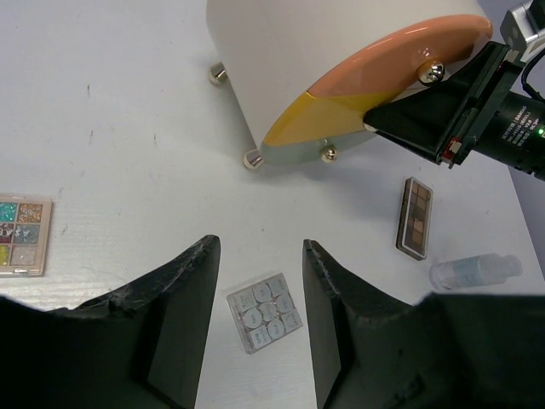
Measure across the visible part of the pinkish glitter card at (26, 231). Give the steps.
Real size ≈ 7.1 cm
Opposite edges: (26, 197), (26, 275)
Apparent size = 275 - 197 = 78 px
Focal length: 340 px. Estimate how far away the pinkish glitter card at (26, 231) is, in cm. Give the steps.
Depth = focal length * real size / apparent size = 340 * 7.1 / 78 = 30.9 cm
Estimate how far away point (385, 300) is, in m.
0.08
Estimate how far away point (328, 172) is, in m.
0.48
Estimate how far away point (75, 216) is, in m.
0.32
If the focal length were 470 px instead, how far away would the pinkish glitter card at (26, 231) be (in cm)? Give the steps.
Depth = focal length * real size / apparent size = 470 * 7.1 / 78 = 42.8 cm
